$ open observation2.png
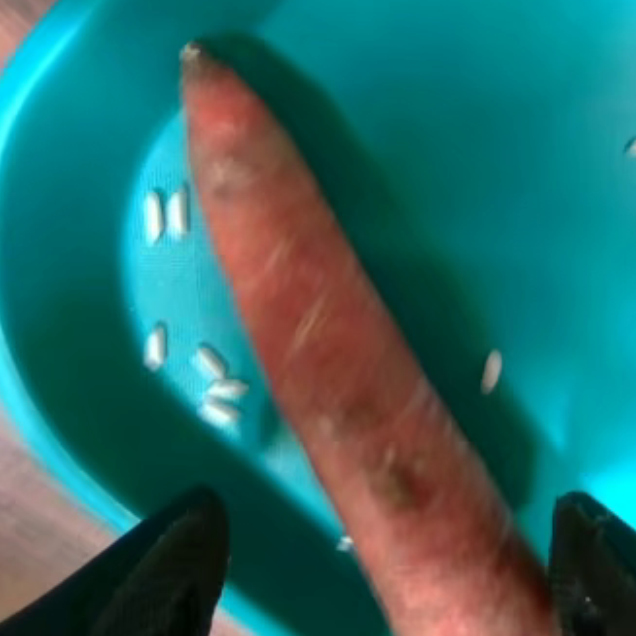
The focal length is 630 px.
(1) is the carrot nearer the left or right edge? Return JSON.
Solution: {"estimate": "right"}
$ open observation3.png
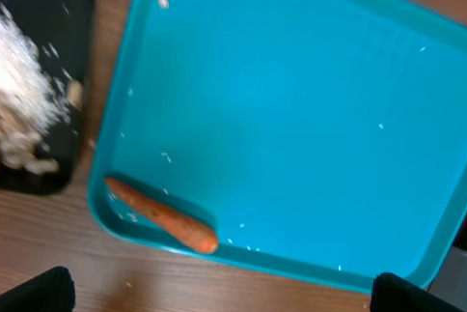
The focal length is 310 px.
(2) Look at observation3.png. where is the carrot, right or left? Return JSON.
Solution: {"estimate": "left"}
